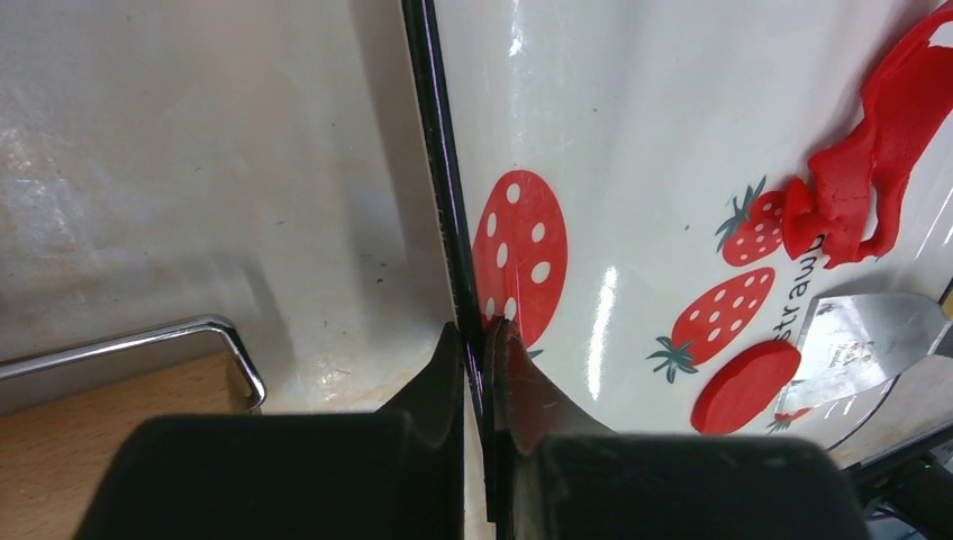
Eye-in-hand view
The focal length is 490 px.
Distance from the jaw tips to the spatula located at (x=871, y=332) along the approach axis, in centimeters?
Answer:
6.5 centimeters more.
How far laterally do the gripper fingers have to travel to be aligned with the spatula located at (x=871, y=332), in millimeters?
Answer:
216 millimeters right or so.
